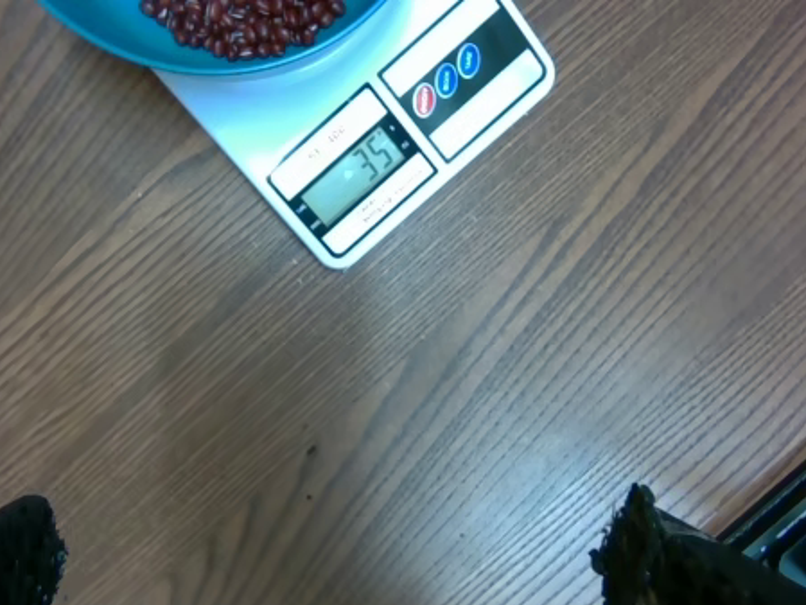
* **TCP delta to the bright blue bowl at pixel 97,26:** left by 9.1 centimeters; up by 7.7 centimeters; forward by 17.0 centimeters
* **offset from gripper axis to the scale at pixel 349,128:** right by 0.2 centimeters; up by 3.3 centimeters
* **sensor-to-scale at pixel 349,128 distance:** 28.3 centimeters
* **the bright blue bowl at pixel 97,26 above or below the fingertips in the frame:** above
